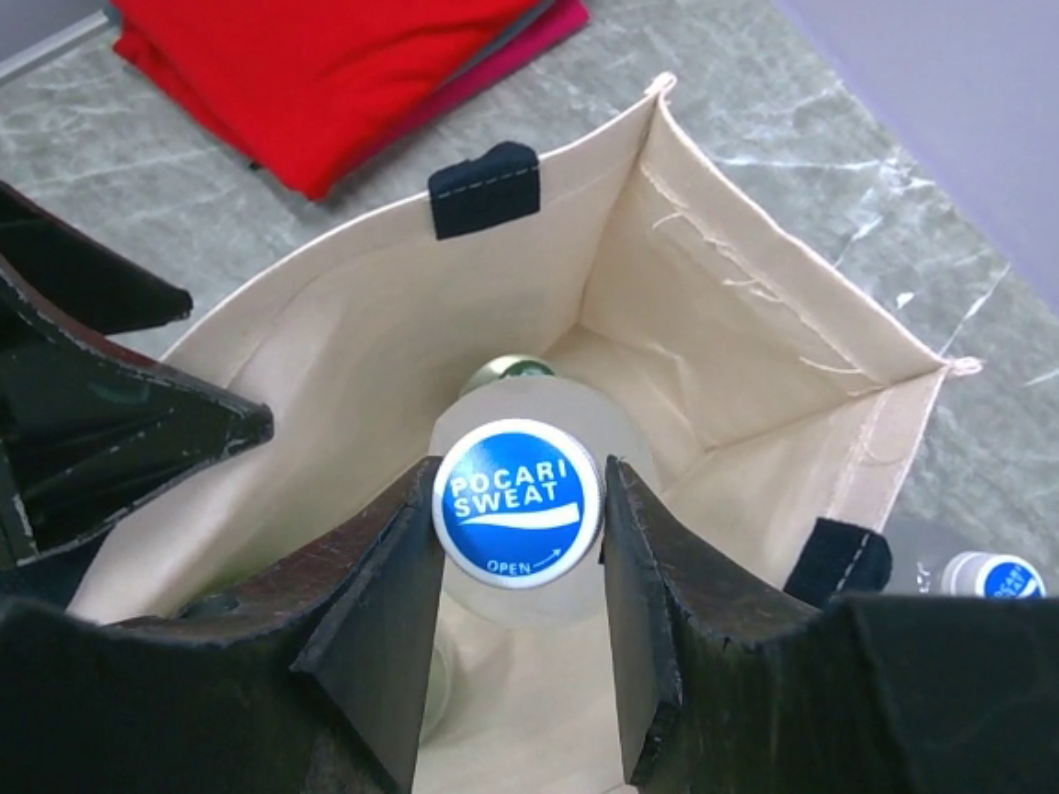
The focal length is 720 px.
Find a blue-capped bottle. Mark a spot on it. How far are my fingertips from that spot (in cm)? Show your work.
Where the fingertips would meet: at (523, 474), depth ≈ 14.9 cm
Blue-capped bottle: at (524, 443), depth ≈ 12.6 cm
Forward = object depth − fingertip depth = 12.6 − 14.9 = -2.3 cm
Right of the fingertips ≈ 0.1 cm
Down from the fingertips ≈ -0.8 cm
Straight-line distance = √(forward² + right² + down²) = √((-2.3)² + 0.1² + (-0.8)²) = 2.4 cm
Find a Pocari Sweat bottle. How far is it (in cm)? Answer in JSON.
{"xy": [936, 572], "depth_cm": 30.1}
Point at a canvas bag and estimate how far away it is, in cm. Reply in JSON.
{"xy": [778, 394], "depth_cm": 32.5}
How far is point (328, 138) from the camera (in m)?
0.461
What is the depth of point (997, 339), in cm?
53.3
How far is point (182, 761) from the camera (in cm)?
5.0
